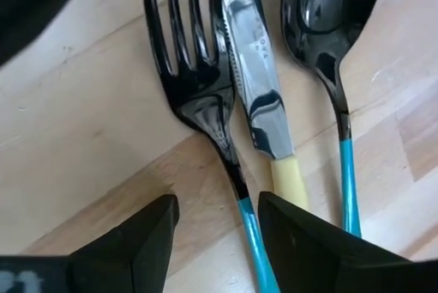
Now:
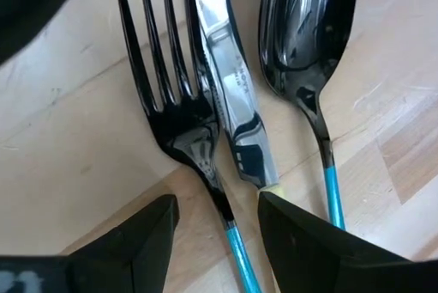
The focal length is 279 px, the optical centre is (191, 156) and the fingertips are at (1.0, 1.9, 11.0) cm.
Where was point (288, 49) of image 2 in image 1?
[312, 6]
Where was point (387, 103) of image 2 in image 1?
[408, 76]
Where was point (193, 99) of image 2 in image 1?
[209, 62]
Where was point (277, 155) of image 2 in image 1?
[293, 125]
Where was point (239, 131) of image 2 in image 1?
[257, 104]
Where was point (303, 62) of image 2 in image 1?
[327, 25]
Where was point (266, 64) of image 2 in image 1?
[288, 21]
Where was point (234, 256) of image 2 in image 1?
[245, 229]
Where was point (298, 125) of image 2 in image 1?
[316, 95]
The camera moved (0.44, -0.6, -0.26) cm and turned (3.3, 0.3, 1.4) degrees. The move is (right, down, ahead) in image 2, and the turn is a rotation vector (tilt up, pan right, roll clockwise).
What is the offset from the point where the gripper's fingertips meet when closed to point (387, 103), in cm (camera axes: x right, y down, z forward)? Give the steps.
Same point in image 1: (408, 76)
Lens distortion: small
Corrected for the turn = (408, 76) rotated by (-3.3, -0.3, -1.4) degrees = (401, 88)
Parallax in y = 88 - 103 = -15 px
Pixels from centre = 88 - 156 = -68 px
Depth = (focal length * move down - pixels from centre * move ahead) / parallax = (279 * (-0.6) - (-68) * (-0.26)) / (-15) = (-167.4 - 17.68) / (-15) = -185.08 / (-15) = 12.3 cm
Right of the camera: about 8.8 cm
Down from the camera: about -2.4 cm
Offset = (right, down, depth) - fingertips = (8.8, -2.4, 12.3) - (1.0, 1.9, 11.0) = (7.8, -4.3, 1.3) cm
Between the fingers? no
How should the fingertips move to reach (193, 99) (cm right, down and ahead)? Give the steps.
Same point in image 1: (209, 62)
Lens distortion: small
Corrected for the turn = (209, 62) rotated by (-3.3, -0.3, -1.4) degrees = (205, 79)
Parallax in y = 79 - 99 = -20 px
Pixels from centre = 79 - 156 = -77 px
Depth = (focal length * move down - pixels from centre * move ahead) / parallax = (279 * (-0.6) - (-77) * (-0.26)) / (-20) = (-167.4 - 20.02) / (-20) = -187.42 / (-20) = 9.4 cm
Right of the camera = (x - centre x) * depth / focal length = (193 - 191) * 9.4 / 279 = 0.1 cm
Down from the camera = (y - centre y) * depth / focal length = (99 - 156) * 9.4 / 279 = -1.9 cm
Offset = (right, down, depth) - fingertips = (0.1, -1.9, 9.4) - (1.0, 1.9, 11.0) = (-0.9, -3.8, -1.6) cm
Between the fingers? no
